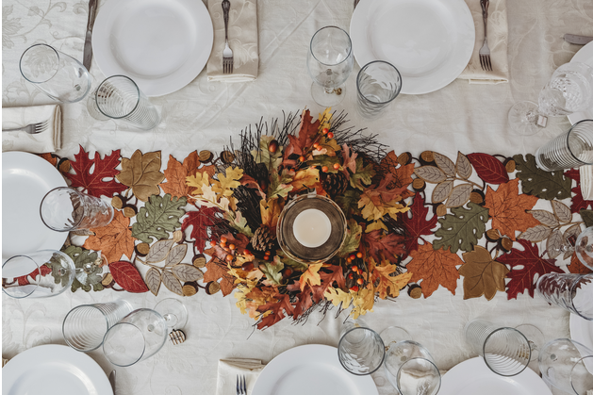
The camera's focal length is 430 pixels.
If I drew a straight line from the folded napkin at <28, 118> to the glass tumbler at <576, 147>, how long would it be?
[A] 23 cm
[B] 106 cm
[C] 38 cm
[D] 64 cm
[B] 106 cm

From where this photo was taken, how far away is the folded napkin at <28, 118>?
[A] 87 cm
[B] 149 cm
[A] 87 cm

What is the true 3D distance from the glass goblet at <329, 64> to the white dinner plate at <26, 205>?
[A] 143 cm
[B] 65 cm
[B] 65 cm

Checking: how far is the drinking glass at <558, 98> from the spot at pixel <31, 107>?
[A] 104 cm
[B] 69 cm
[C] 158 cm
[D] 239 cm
[A] 104 cm

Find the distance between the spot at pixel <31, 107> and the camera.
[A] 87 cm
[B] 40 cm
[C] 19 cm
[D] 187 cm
[A] 87 cm

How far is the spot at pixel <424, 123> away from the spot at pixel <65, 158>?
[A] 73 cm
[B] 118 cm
[A] 73 cm

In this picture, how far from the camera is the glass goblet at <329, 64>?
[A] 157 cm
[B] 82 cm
[B] 82 cm

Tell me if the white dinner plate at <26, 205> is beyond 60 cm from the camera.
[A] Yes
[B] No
[A] Yes

